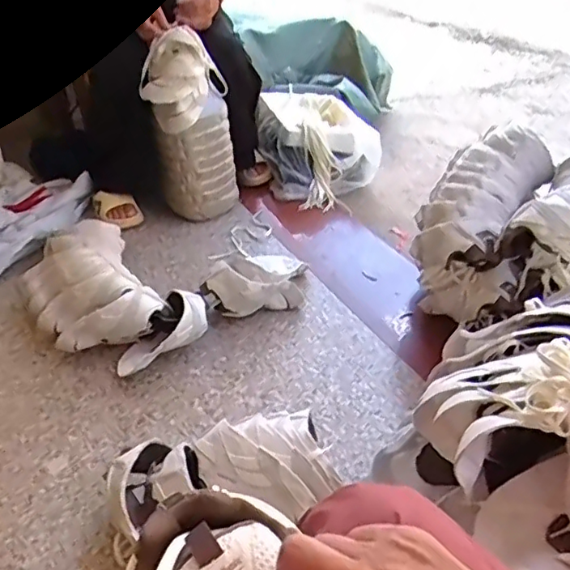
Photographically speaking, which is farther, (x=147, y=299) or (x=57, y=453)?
(x=147, y=299)

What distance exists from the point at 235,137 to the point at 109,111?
419 millimetres

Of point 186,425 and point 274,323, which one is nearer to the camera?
point 186,425

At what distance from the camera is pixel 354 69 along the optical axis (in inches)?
80.37

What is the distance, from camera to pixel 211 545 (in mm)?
324

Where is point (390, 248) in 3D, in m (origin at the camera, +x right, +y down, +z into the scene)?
(0.267, -0.091, 1.433)

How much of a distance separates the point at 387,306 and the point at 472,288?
241 mm

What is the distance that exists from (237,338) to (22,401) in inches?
16.49

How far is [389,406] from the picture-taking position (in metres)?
1.023

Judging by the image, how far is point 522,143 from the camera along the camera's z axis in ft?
3.579

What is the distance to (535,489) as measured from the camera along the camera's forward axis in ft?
2.131

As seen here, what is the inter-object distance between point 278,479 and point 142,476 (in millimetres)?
231

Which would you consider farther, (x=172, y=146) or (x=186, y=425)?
(x=172, y=146)

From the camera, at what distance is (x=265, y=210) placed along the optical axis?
1.537 meters

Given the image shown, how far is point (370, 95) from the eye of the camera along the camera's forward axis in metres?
1.995

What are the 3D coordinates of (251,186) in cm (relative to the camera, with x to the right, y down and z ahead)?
(-9.8, -28.6, 164.5)

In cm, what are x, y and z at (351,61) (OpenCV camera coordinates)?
(24.0, -80.3, 203.4)

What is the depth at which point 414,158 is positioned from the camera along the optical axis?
2049 millimetres

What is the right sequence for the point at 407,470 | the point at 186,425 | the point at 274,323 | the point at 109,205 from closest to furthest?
the point at 407,470
the point at 186,425
the point at 274,323
the point at 109,205

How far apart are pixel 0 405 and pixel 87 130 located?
932 mm

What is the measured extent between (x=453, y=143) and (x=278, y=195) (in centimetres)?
92.7

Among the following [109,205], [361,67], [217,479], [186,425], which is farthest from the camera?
[361,67]

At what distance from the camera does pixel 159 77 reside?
1.263 m
